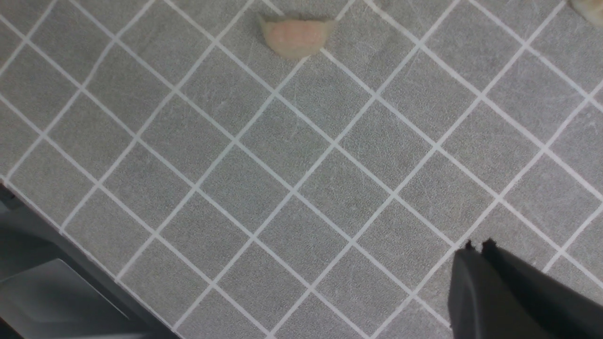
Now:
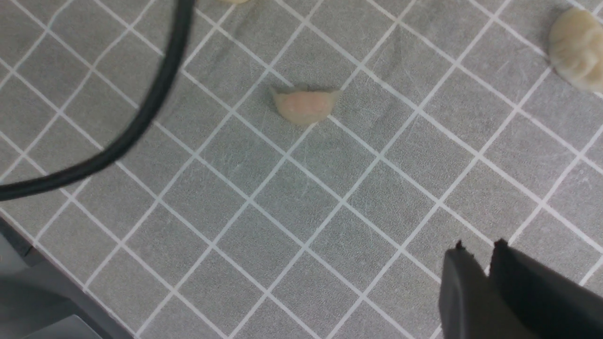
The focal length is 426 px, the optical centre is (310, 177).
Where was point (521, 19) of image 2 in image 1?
out of view
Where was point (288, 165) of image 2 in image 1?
[276, 103]
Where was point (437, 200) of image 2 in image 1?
[434, 144]
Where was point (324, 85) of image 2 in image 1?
[317, 14]
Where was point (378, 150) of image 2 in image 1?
[374, 89]
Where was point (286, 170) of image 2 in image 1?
[274, 109]
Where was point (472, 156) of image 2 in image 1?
[474, 97]
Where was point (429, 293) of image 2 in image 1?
[420, 239]
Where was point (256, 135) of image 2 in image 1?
[242, 69]
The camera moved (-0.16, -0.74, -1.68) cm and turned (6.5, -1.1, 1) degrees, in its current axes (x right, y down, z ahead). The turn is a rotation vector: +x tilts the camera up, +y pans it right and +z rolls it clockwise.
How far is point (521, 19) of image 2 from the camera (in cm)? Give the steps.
Same point in image 1: out of view, so can't triangulate
Estimated depth ≈ 28.4 cm
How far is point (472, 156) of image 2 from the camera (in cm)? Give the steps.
Same point in image 1: (474, 97)
Lens distortion: small
Without the rotation = (474, 97) rotated by (-6.5, 1.1, -1) degrees = (480, 143)
Disparity in y = 143 - 156 = -13 px
Pixels from centre = 143 - 177 = -34 px
Depth = (focal length * move down - pixels from centre * move ahead) / disparity = (426 * (-0.74) - (-34) * (-1.68)) / (-13) = (-315.24 - 57.12) / (-13) = -372.36 / (-13) = 28.6 cm
